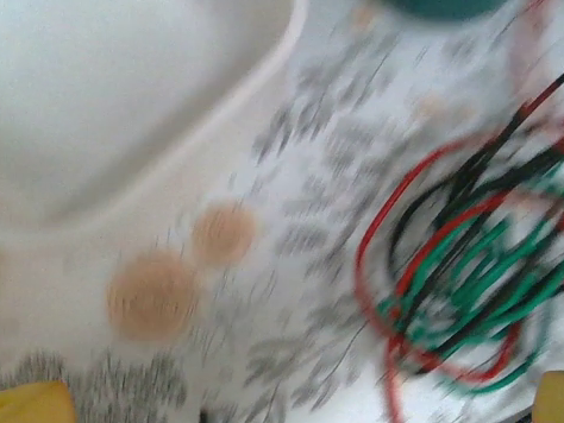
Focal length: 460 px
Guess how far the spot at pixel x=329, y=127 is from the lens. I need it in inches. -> 9.1 inches or so.
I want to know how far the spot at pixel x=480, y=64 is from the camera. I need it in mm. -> I'd say 240 millimetres.
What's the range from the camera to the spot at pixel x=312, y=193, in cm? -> Roughly 21.9 centimetres from the viewpoint.
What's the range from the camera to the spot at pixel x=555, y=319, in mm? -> The spot at pixel x=555, y=319 sits about 195 millimetres away.
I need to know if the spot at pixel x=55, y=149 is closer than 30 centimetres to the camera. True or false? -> True
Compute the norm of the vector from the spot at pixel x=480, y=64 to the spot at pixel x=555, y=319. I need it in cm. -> The distance is about 13.2 centimetres.
